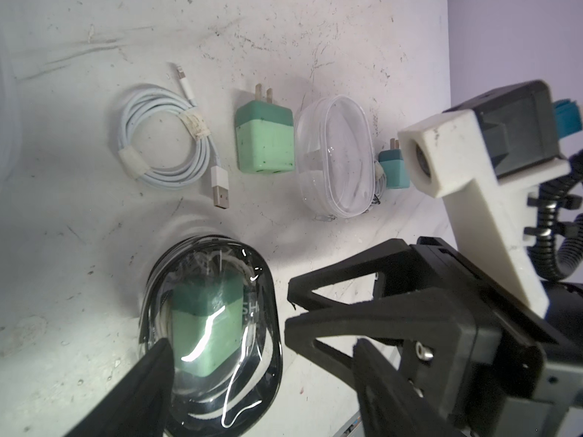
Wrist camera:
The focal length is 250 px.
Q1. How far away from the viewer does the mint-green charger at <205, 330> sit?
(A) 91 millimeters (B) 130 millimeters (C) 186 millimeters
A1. (B) 130 millimeters

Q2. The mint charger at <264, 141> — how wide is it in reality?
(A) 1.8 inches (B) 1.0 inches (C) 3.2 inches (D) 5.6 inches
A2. (A) 1.8 inches

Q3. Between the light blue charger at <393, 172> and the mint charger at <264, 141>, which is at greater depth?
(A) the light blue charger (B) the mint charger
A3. (A) the light blue charger

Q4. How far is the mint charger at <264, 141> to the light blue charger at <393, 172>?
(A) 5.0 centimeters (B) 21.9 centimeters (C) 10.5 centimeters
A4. (B) 21.9 centimeters

